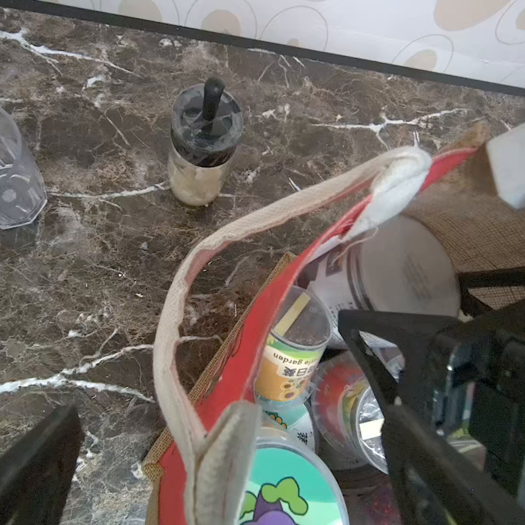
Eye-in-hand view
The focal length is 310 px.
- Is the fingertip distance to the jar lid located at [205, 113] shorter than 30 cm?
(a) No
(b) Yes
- (b) Yes
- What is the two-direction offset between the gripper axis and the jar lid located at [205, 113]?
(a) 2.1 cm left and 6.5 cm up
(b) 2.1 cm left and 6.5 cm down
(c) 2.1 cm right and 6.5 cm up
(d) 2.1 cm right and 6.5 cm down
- (a) 2.1 cm left and 6.5 cm up
